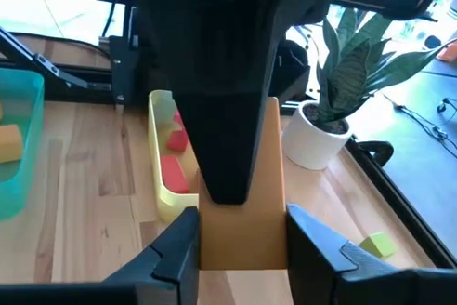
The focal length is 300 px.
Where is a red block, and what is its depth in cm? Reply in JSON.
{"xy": [174, 178], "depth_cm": 38.7}
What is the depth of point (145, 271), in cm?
6.3
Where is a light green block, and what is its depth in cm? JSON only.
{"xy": [376, 245], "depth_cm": 38.5}
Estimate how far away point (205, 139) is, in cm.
7.7
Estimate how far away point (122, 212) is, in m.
0.353
